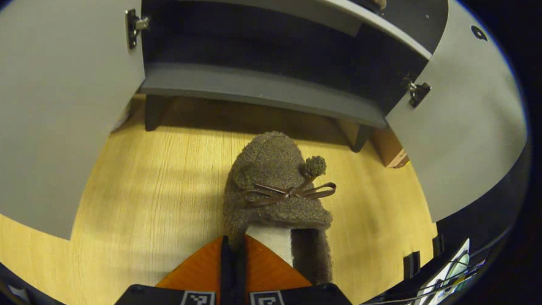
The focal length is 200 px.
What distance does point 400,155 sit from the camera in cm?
40.1

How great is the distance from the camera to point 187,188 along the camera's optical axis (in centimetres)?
25.9

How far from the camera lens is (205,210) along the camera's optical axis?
25.0cm

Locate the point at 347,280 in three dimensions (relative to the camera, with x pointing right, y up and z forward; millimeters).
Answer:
(143, -236, 244)

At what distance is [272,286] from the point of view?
2.93 inches

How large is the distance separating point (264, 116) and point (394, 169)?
376 mm

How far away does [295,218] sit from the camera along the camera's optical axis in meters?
0.137

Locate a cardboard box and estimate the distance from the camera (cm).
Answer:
(392, 156), 41.3 cm

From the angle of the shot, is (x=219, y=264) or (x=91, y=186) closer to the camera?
(x=219, y=264)

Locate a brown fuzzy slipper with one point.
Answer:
(279,186)

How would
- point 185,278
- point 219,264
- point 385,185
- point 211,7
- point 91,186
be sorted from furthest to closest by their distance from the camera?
1. point 385,185
2. point 211,7
3. point 91,186
4. point 219,264
5. point 185,278

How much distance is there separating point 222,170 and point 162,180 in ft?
0.310

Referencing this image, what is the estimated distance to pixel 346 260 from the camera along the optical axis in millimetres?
266

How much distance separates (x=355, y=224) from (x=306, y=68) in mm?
350

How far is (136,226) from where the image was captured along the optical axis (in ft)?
0.649

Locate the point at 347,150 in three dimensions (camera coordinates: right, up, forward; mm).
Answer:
(176, 6, 422)

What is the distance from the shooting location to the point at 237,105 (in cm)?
39.8

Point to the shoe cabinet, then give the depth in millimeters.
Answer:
(263, 91), 261 millimeters

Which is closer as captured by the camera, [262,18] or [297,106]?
[297,106]

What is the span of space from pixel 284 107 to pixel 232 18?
0.937ft
